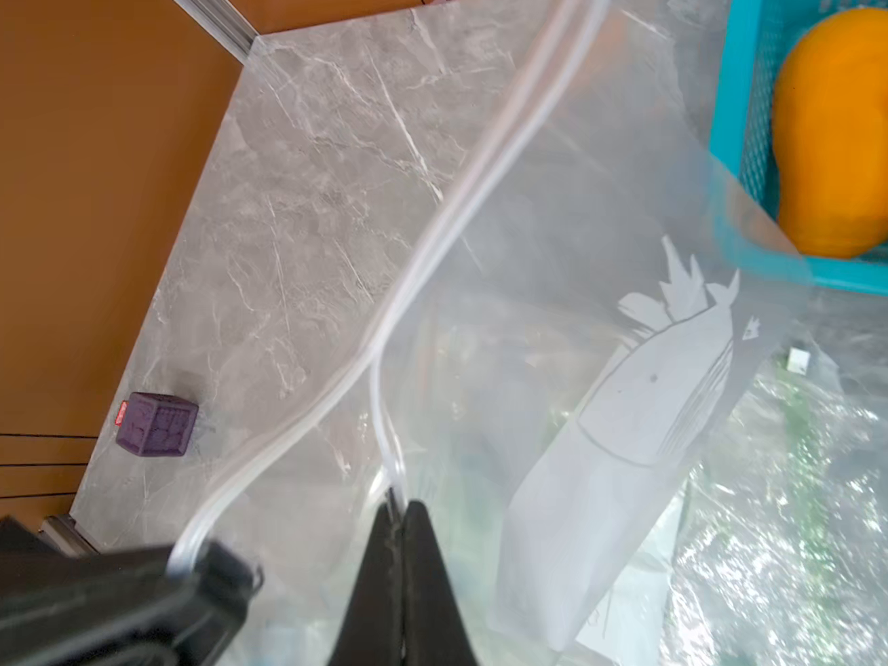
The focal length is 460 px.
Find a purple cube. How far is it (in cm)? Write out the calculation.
Location: (156, 426)
Opposite edges: (122, 417), (191, 434)
Span in pixels = sqrt((191 - 122)^2 + (434 - 417)^2) = 71 px
Actual span ≈ 7.7 cm
Distance from the camera = focal length * actual span / span in pixels = 460 * 7.7 / 71 = 49.9 cm
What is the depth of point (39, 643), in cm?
8.0
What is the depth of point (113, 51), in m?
0.617
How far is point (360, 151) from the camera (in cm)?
55.0
